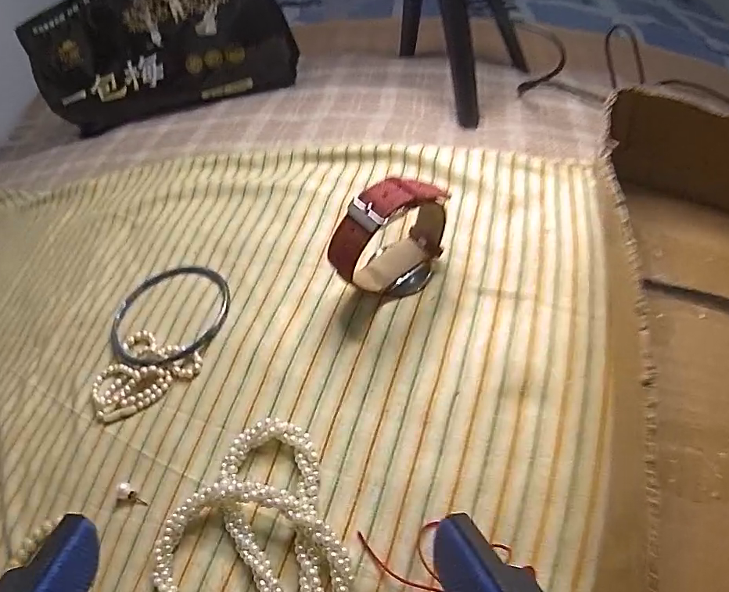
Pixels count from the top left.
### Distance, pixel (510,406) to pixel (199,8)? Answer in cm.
Estimated: 37.3 cm.

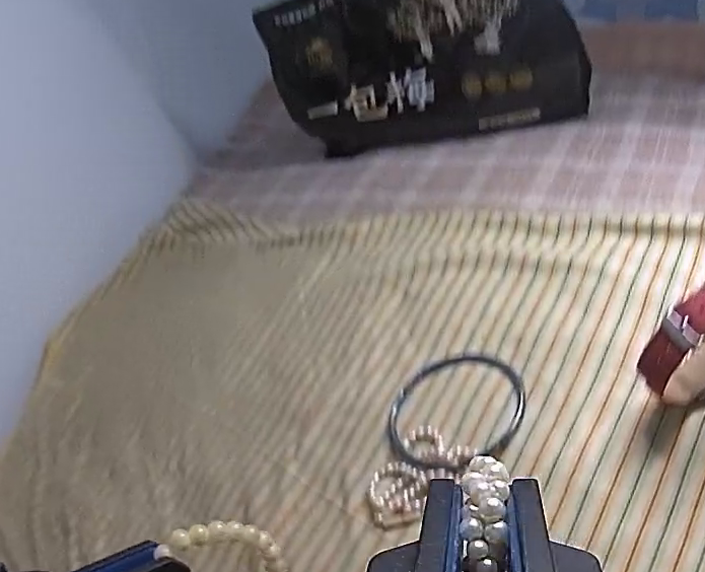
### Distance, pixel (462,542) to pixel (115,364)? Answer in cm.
Estimated: 42.9 cm.

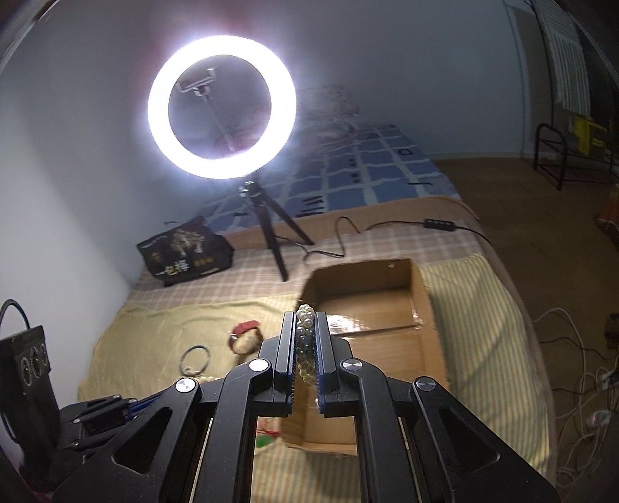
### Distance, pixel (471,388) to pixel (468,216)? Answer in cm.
Estimated: 39.5 cm.

